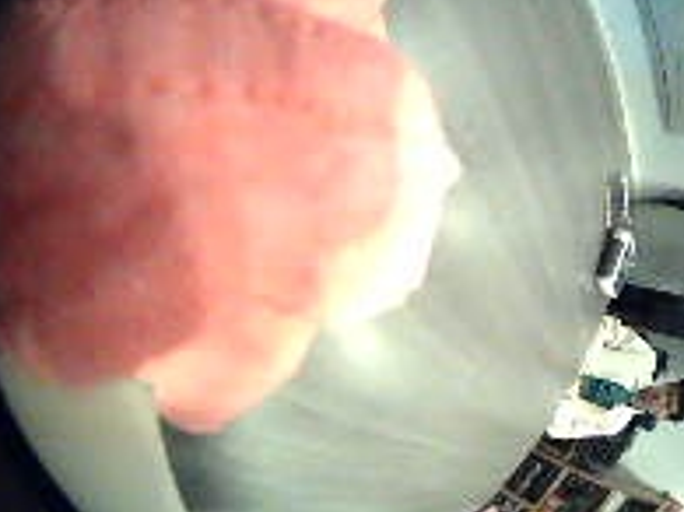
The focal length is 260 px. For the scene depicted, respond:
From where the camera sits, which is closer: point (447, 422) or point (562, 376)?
point (447, 422)

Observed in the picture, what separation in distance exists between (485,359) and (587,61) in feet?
1.89

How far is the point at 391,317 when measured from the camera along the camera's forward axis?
0.730 feet

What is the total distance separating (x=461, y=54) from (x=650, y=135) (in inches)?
77.93

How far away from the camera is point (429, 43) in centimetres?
16.5

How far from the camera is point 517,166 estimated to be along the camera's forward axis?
23.7cm

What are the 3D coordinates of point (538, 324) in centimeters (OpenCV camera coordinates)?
(28.9, 12.5, 33.7)

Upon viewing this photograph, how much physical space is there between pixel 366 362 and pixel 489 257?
0.531 feet

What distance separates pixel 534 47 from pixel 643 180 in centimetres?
210.6

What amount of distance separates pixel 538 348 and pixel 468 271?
267 millimetres

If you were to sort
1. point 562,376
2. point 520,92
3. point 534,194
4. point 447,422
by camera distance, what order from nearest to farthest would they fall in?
1. point 520,92
2. point 534,194
3. point 447,422
4. point 562,376

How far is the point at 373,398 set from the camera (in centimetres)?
23.9

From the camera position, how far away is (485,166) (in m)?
0.22

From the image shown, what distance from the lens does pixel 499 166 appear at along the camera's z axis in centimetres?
22.7

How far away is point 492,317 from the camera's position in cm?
28.0

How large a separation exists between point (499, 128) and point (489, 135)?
0.02 m

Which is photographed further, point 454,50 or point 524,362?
point 524,362

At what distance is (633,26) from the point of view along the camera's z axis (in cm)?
42.2

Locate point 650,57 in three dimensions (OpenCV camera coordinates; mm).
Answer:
(1600, -999, 459)

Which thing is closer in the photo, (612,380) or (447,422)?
(447,422)

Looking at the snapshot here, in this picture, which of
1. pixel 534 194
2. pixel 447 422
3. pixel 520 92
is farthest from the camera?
pixel 447 422

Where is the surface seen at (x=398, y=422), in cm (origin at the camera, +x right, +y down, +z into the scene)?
(4.6, 17.8, 26.1)

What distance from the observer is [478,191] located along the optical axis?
22.4cm
